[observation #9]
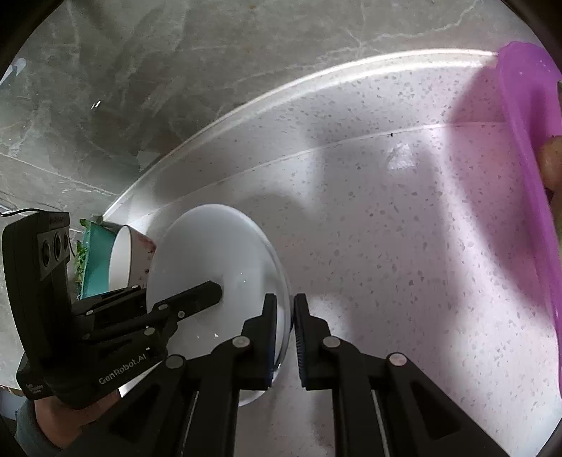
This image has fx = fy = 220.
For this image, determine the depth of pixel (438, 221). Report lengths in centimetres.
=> I'd estimate 11.3 centimetres.
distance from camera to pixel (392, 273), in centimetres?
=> That's 12.2 centimetres.
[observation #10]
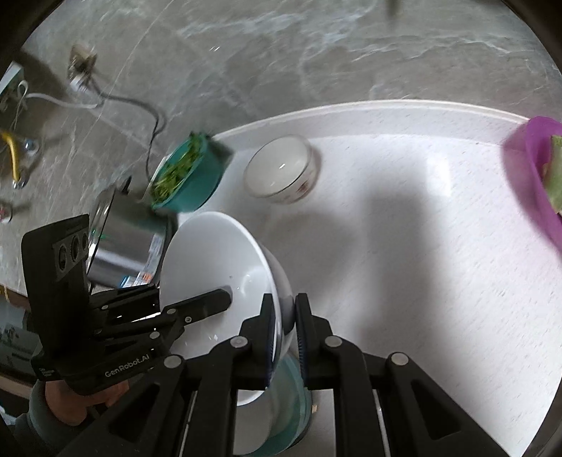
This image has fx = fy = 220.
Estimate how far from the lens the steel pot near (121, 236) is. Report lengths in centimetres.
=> It's about 37.5 centimetres away.
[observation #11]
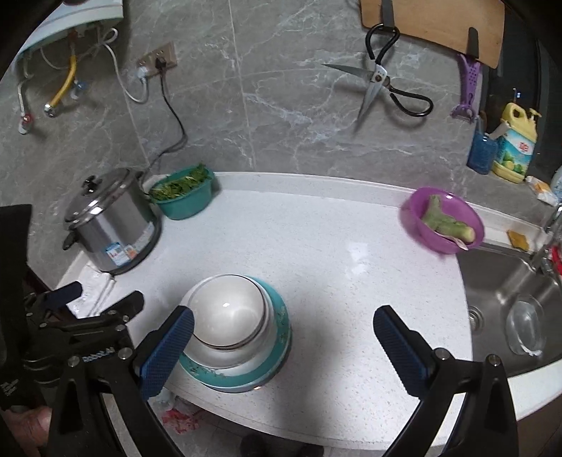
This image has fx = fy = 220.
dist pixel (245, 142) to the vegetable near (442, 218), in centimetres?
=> 56.8 centimetres or so.
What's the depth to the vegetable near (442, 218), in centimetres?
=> The camera is 43.6 centimetres from the vegetable near (442, 218).
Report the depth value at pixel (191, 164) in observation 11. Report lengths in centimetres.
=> Somewhere near 69.4 centimetres.
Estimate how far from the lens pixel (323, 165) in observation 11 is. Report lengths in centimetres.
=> Roughly 57.5 centimetres from the viewpoint.
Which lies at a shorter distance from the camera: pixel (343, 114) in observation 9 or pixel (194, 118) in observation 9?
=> Pixel (343, 114) in observation 9 is closest.
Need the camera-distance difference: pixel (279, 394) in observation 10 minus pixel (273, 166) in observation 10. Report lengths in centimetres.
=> That's about -11.7 centimetres.
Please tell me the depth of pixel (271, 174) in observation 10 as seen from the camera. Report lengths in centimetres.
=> The depth is 34.6 centimetres.
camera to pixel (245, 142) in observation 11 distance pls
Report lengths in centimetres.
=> It's roughly 58.8 centimetres from the lens.
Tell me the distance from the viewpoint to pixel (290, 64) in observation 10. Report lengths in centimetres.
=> 26.2 centimetres, roughly.
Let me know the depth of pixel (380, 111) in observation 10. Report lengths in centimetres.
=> Somewhere near 27.8 centimetres.
